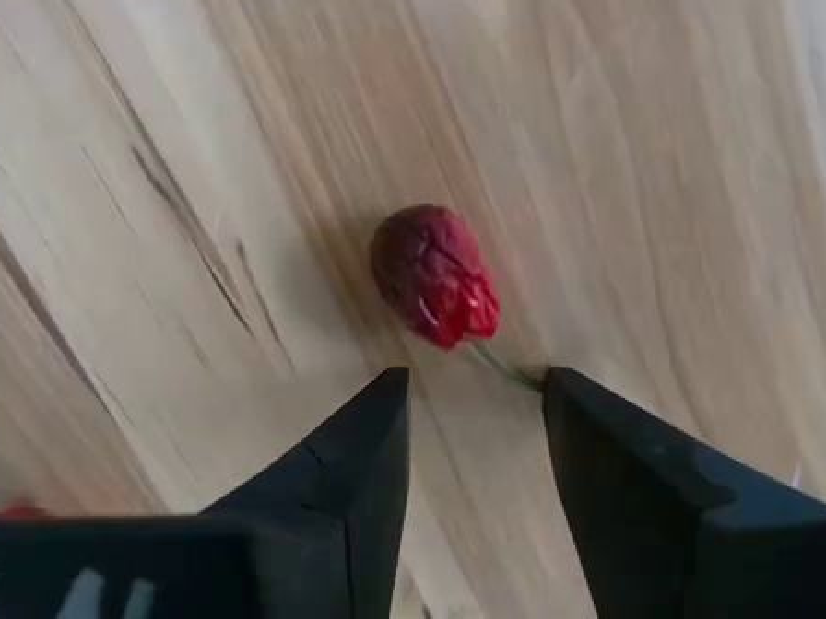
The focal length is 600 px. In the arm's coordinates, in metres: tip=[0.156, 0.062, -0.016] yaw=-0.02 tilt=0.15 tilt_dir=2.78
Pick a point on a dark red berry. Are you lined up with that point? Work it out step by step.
Dark red berry: pixel (434, 277)
Spot straight below the gripper: (485, 391)
Error right in the picture ≈ -0.008 m
Error up in the picture ≈ 0.025 m
Picture right, in the arm's axes = (cos(yaw), sin(yaw)) = (cos(-0.02), sin(-0.02)) = (1.000, -0.020)
Picture up, in the arm's axes = (-sin(yaw), cos(yaw)) = (0.020, 1.000)
Move = error right · picture right + error up · picture up = -0.008 · (1.000, -0.020) + 0.025 · (0.020, 1.000) = (-0.007, 0.025) m
Target = tip + move = (0.156, 0.062) + (-0.007, 0.025) = (0.149, 0.087) m
Distance to move = √((-0.007)² + 0.025²) = 0.026 m
Lined up (within 0.02 m)? 0.026 ≥ 0.02, so no
